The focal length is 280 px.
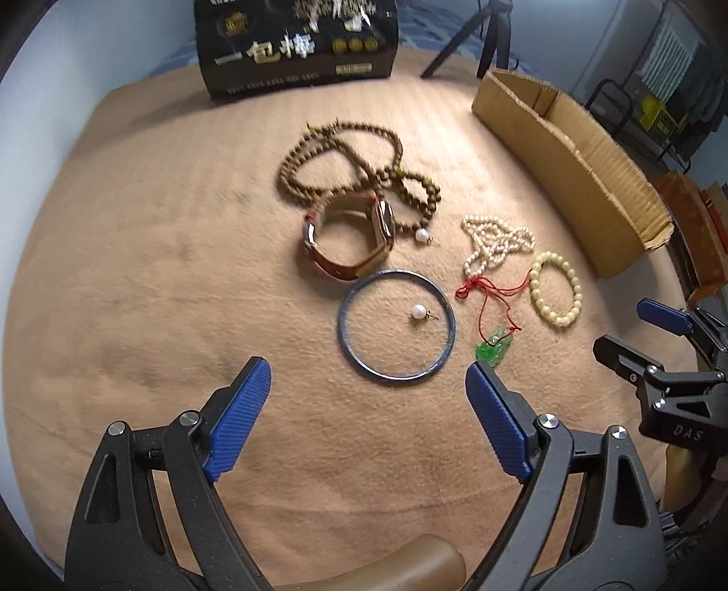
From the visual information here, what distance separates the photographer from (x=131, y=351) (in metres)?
0.14

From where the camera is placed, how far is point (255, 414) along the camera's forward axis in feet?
0.31

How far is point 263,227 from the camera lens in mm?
183

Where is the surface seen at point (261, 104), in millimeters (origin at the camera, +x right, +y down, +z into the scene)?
(-114, -202, 248)

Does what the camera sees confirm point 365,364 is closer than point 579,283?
Yes

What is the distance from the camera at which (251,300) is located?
162mm

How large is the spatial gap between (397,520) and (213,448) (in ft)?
0.40

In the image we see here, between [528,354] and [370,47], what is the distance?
357mm

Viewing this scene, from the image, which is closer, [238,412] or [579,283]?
[238,412]

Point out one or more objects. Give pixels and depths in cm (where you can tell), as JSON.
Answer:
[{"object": "blue bangle", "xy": [340, 318]}, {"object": "pearl earring", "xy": [419, 313], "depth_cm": 16.5}, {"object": "watch", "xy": [351, 237], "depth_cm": 18.6}, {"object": "green pendant", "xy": [494, 348], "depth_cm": 16.2}, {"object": "black printed packet", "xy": [296, 46]}, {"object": "brown bead necklace", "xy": [341, 155]}]

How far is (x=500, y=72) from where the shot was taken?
230 millimetres

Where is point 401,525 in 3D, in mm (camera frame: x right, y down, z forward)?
(21, 136, 116)

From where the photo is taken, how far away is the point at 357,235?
0.19 metres

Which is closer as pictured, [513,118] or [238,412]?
[238,412]

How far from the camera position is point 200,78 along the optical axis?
0.28 meters

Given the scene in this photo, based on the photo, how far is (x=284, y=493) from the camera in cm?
11.9

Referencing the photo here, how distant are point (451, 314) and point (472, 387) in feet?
0.23

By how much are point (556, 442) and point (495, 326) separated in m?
0.12
